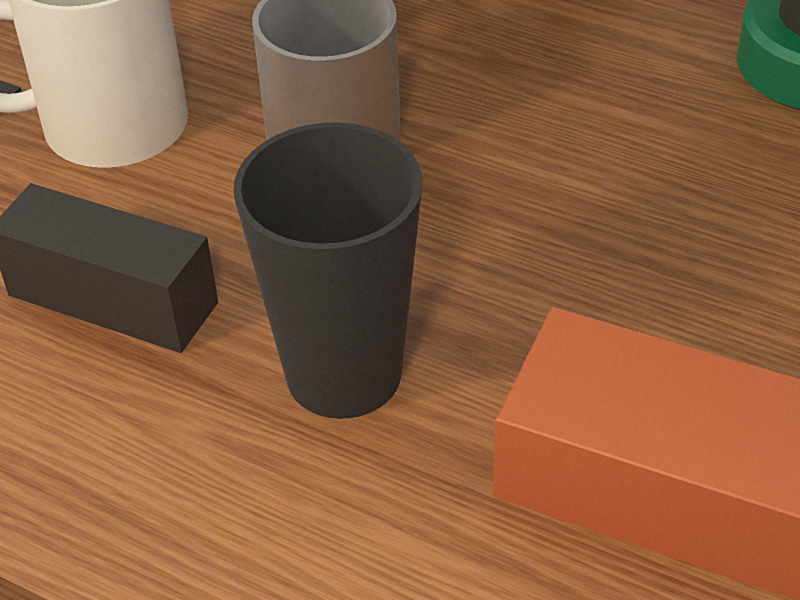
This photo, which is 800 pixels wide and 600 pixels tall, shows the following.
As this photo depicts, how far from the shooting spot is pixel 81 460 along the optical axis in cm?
60.7

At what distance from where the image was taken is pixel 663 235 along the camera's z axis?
2.272 feet

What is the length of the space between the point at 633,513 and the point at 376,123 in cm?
25.2

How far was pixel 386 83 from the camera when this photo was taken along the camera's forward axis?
0.700 meters

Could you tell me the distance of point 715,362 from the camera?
0.567 m

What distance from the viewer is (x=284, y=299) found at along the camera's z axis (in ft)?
1.842

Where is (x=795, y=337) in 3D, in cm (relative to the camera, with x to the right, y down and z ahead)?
(17.9, 1.7, 64.5)

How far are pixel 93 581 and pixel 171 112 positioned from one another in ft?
0.891

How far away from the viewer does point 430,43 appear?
80.4 centimetres

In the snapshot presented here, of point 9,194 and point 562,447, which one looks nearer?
point 562,447

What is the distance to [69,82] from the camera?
69.9 cm

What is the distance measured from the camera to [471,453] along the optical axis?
0.604m

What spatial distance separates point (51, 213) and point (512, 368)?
0.222 metres

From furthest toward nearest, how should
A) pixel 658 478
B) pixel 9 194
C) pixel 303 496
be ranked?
pixel 9 194 > pixel 303 496 > pixel 658 478

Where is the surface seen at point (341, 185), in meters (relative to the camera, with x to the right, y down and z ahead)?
(-0.025, -0.048, 0.596)

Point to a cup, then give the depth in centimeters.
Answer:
(334, 285), 54.6 centimeters

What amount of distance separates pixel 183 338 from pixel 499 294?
14.8 cm

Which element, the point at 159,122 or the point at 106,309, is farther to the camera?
the point at 159,122
